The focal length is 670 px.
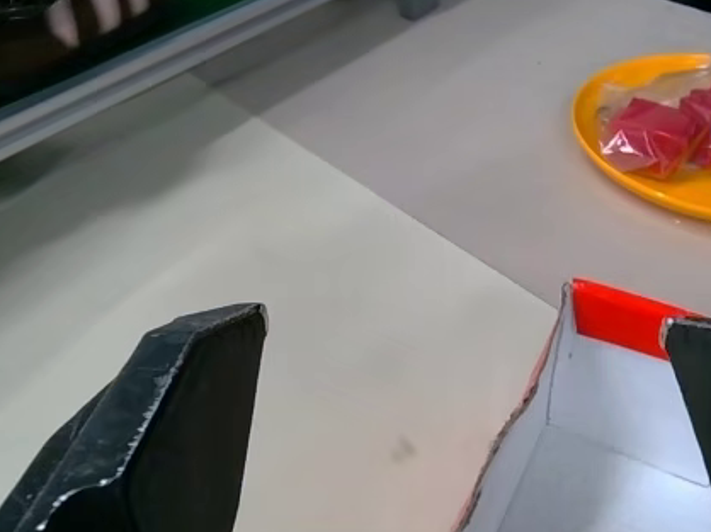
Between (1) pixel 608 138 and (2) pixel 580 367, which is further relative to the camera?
(1) pixel 608 138

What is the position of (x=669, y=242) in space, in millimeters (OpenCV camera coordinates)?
(182, -14, 377)

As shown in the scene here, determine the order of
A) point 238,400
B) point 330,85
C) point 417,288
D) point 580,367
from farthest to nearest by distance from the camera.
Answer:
1. point 330,85
2. point 417,288
3. point 580,367
4. point 238,400

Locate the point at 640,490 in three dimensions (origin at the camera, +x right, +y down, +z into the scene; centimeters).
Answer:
(11.4, 9.0, 25.8)

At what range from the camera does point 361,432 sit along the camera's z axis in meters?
0.29

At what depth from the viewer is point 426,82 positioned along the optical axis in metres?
0.53

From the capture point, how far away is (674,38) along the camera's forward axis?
0.57 meters

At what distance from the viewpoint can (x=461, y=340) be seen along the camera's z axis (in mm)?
328

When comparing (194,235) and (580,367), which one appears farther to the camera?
(194,235)

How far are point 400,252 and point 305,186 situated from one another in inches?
3.47

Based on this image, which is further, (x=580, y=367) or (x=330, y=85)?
(x=330, y=85)

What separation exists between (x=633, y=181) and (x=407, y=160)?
146mm

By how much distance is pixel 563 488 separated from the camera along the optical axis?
0.867 ft

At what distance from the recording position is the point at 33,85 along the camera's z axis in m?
0.41

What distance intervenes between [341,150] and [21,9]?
0.20 m

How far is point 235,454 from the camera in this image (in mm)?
86

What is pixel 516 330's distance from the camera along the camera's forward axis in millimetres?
332

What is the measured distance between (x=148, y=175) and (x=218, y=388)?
1.290ft

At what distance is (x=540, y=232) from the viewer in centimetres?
39.1

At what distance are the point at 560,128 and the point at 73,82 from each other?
12.42 inches

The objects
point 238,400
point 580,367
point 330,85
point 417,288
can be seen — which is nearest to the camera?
point 238,400

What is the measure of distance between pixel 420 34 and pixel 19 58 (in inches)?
12.41

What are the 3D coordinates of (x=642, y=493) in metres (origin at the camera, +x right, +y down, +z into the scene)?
(0.114, 0.091, 0.257)
